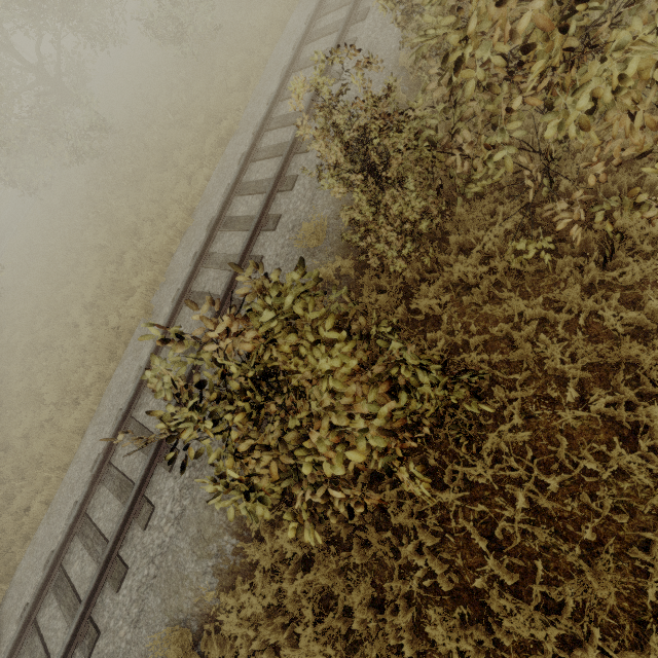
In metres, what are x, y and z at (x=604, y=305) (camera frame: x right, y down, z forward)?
(3.48, -0.29, 4.17)

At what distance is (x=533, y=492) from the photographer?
156 inches

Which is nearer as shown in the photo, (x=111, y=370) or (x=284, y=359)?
(x=284, y=359)

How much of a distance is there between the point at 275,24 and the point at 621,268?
512 inches

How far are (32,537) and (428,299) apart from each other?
11.1 m

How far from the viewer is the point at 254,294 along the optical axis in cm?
322

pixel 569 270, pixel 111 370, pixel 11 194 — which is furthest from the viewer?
pixel 11 194

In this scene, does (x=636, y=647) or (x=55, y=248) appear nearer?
(x=636, y=647)

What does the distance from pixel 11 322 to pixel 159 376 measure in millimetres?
16616

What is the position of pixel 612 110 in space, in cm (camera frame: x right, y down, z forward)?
(240, -185, 279)

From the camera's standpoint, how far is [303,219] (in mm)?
7012

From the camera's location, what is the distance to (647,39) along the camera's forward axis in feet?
8.16

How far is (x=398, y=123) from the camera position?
3.53 meters

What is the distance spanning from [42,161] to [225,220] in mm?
14294

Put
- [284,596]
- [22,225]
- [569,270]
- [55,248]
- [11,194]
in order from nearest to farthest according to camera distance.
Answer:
[569,270]
[284,596]
[55,248]
[22,225]
[11,194]

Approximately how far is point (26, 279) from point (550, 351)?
2141cm

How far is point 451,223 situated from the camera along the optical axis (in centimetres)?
521

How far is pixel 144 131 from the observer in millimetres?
15055

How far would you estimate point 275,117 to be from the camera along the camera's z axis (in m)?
8.80

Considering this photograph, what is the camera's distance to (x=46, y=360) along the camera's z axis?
483 inches

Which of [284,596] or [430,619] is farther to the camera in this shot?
[284,596]

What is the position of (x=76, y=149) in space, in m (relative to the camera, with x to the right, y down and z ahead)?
(-10.49, -7.46, 13.68)

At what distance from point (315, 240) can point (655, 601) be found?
245 inches
